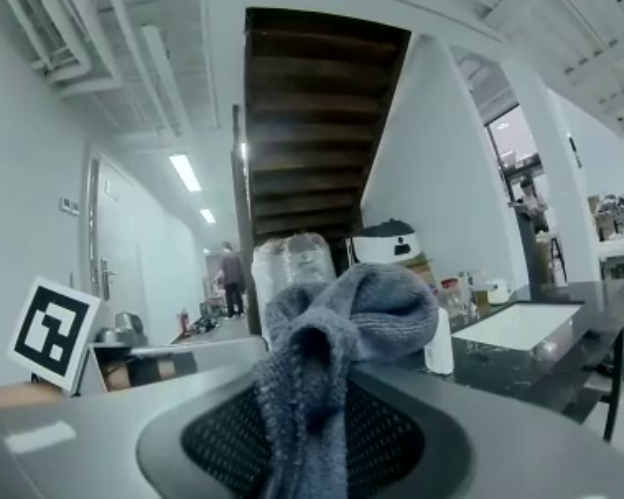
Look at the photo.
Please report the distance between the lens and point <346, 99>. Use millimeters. 1905 mm
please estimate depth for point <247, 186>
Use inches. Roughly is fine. 89 in
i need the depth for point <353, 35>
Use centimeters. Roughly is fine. 147 cm
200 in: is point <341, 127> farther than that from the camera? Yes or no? No
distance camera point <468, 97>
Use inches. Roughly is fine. 54 in
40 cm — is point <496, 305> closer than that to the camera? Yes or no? No
